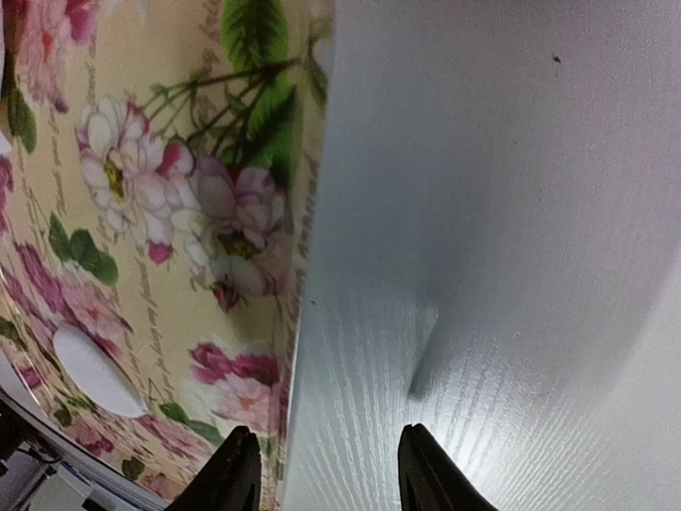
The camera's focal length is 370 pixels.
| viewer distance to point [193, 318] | 9.8 cm |
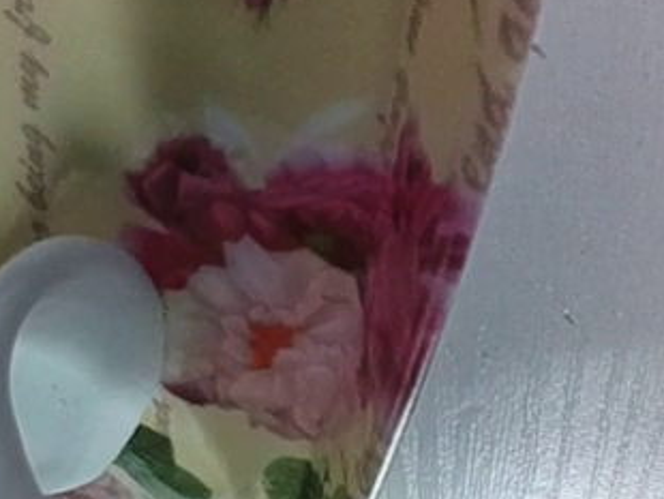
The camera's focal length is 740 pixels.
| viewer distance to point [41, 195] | 8.8 cm |
